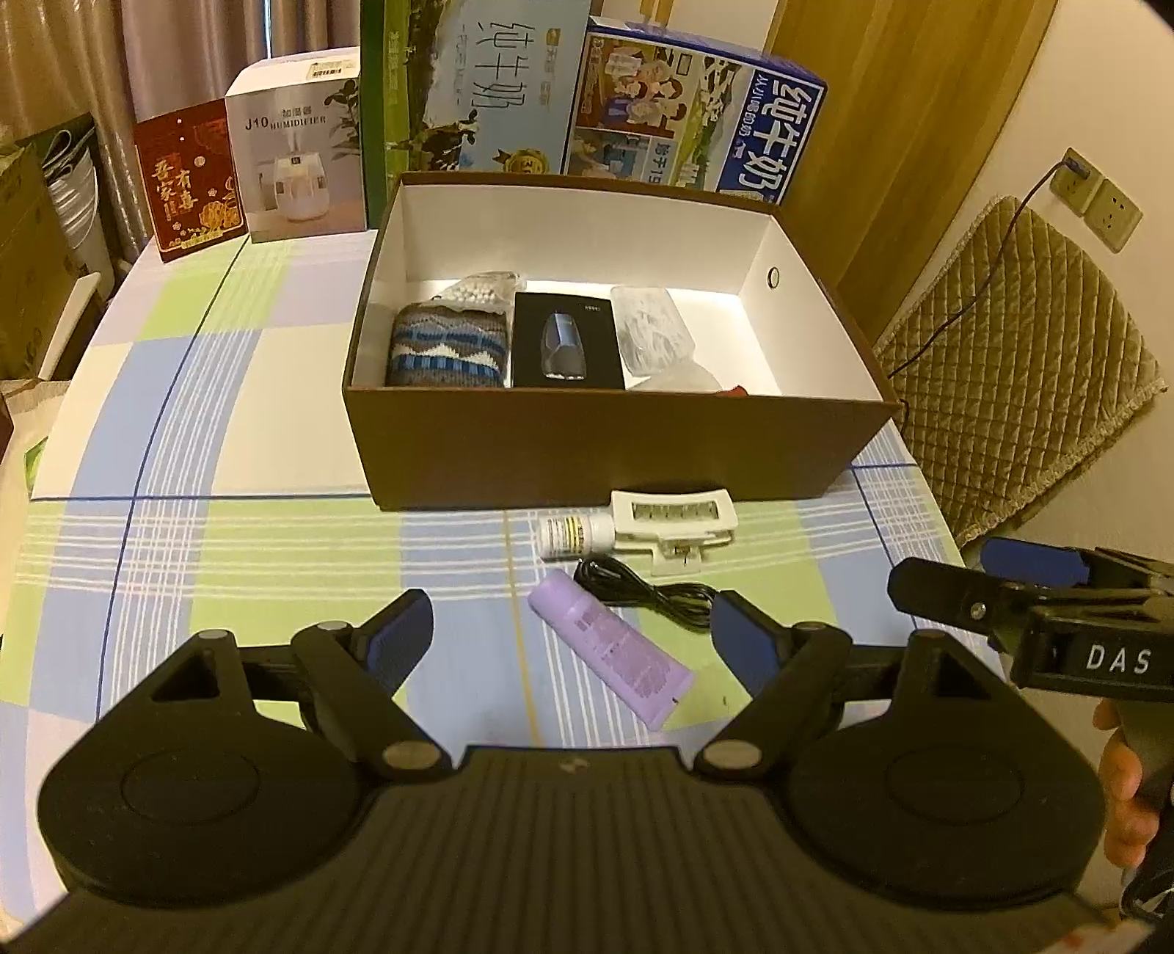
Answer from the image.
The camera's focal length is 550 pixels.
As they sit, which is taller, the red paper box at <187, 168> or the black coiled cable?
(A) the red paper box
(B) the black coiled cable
A
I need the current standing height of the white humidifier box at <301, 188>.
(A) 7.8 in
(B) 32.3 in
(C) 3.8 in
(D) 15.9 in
C
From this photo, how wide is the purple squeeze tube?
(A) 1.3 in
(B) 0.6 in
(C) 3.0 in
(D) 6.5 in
A
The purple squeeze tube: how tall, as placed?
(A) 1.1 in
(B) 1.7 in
A
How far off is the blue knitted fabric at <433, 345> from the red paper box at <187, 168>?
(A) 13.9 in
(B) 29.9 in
A
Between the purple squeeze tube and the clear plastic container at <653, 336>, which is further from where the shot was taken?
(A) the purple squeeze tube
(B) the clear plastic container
B
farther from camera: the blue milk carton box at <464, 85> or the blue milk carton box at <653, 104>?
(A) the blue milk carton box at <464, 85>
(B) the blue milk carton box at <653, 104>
B
